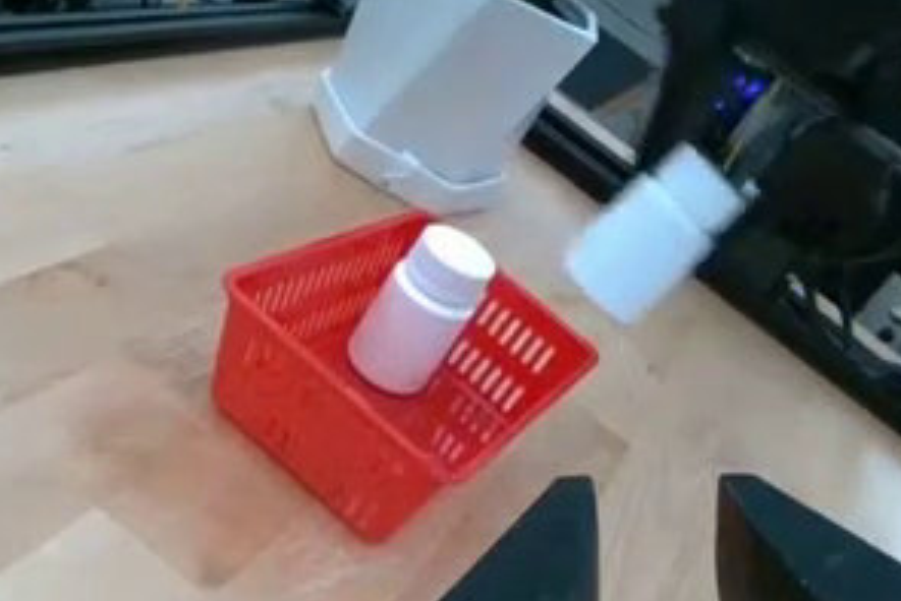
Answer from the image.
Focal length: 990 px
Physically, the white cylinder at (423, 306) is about 7.7cm in length.
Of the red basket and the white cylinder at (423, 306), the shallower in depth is the red basket.
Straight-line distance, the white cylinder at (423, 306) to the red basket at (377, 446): 8.4cm.
